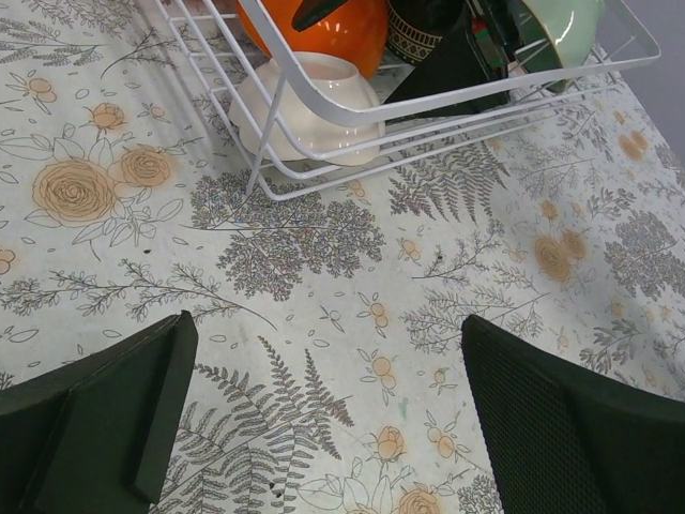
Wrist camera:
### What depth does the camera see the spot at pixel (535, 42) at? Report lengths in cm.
38.2 centimeters

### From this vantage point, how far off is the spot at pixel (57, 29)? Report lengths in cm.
28.0 centimeters

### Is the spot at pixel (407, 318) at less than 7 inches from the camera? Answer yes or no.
no

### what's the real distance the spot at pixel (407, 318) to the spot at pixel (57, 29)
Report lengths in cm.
28.6 centimeters

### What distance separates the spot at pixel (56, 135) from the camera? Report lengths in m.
0.249 meters

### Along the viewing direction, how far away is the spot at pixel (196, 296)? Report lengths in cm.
24.6 centimeters

